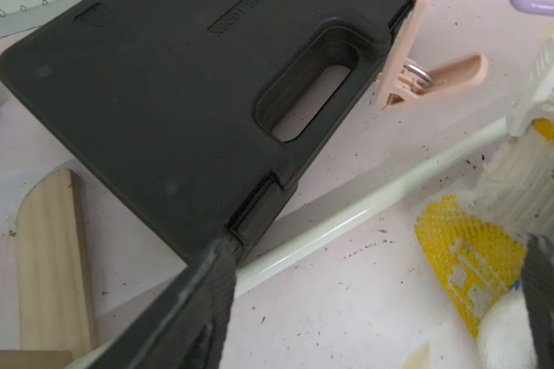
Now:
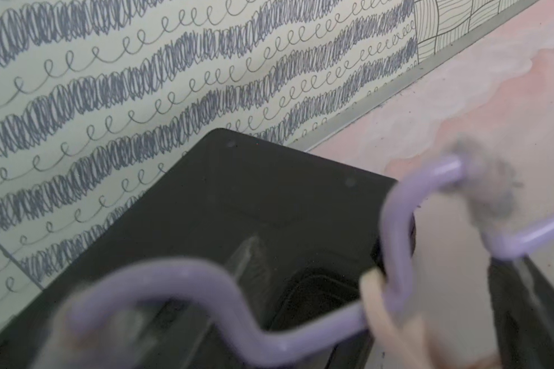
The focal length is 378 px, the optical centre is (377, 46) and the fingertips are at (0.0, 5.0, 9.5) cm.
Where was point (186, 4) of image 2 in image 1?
out of view
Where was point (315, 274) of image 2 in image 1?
[342, 26]
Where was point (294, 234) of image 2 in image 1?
out of view
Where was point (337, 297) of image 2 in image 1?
[354, 46]
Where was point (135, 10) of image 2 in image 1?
out of view
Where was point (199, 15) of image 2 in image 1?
out of view
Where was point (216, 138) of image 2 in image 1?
out of view
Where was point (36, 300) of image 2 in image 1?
out of view
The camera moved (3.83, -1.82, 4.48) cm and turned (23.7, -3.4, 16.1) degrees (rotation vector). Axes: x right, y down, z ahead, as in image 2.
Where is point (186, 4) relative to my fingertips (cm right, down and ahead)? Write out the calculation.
Match in image 1: out of view, so can't triangulate
Depth: about 30.1 cm
Right of the camera: about -15.2 cm
Down from the camera: about -3.1 cm
From the fingertips = (right, down, depth) - fingertips = (-15.2, -3.1, 30.1) - (0.0, 5.0, 9.5) = (-15.2, -8.1, 20.6) cm
Would the fingertips close on that exact spot? no
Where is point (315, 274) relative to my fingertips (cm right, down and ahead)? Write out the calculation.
Match in image 1: (342, 26)
Lens distortion: small, but non-square pixels can throw off triangulation
Depth: about 21.3 cm
Right of the camera: about -3.5 cm
Down from the camera: about 12.1 cm
From the fingertips = (right, down, depth) - fingertips = (-3.5, 12.1, 21.3) - (0.0, 5.0, 9.5) = (-3.5, 7.1, 11.8) cm
Would the fingertips close on that exact spot? no
